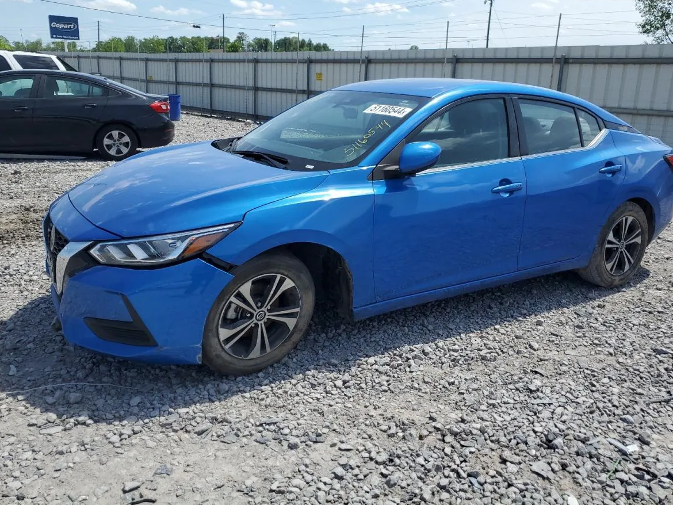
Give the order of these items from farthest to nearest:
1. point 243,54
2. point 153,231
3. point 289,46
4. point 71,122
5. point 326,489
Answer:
point 289,46, point 243,54, point 71,122, point 153,231, point 326,489

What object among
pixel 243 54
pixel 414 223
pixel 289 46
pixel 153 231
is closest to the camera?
pixel 153 231

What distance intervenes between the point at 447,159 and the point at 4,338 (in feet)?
9.88

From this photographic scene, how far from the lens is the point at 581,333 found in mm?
4383

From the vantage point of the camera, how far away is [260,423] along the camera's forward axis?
315cm

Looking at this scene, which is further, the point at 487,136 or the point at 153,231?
the point at 487,136

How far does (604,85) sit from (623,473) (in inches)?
448

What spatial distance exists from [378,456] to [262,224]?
4.30ft

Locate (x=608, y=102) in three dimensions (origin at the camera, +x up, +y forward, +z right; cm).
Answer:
(300, 1251, 544)

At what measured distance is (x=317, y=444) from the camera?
2985 millimetres

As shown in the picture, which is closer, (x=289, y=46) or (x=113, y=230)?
(x=113, y=230)

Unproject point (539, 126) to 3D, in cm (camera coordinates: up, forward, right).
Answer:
(92, 460, 149)

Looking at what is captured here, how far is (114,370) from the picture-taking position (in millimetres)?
3590

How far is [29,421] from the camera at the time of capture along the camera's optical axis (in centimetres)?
307

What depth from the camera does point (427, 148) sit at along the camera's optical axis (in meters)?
3.73

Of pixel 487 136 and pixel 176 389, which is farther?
pixel 487 136

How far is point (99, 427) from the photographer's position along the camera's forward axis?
3.05m

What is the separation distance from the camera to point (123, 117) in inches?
432

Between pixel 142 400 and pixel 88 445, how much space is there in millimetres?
439

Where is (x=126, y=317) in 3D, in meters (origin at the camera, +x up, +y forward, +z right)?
(-0.33, 3.16, -1.06)

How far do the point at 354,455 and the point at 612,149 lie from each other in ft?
11.2

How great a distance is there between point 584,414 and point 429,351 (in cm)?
100

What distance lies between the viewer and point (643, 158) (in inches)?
202
